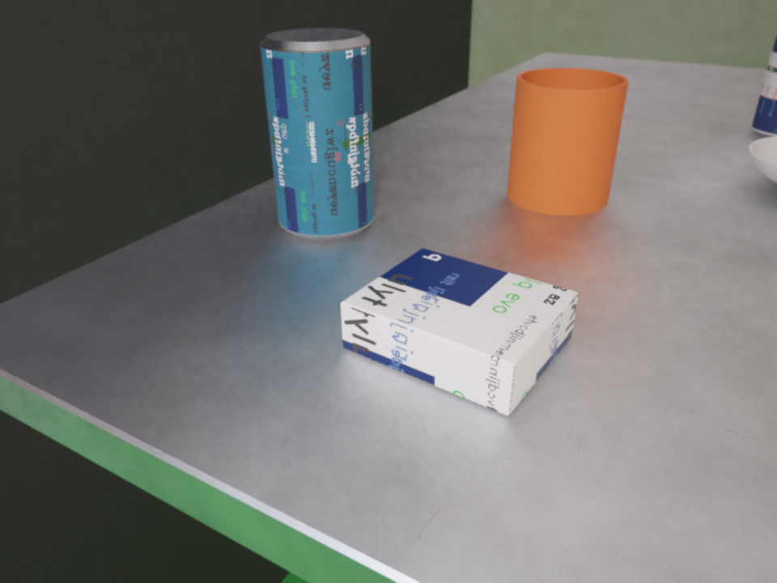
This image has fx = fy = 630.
Measure how far the can at 320,129 and the box at 460,326 are from each other. 16.7cm
Measure how far the mug at 565,139 and the surface at 521,250 are from each other. 8.5cm
Measure how far the surface at 712,270 and the surface at 571,351 are from each other. 13.1cm
Measure how far the surface at 545,171 and the surface at 527,120 are from each other. 3.7cm
Measure how far the surface at 525,168 and the surface at 330,179 are from each other. 14.4cm
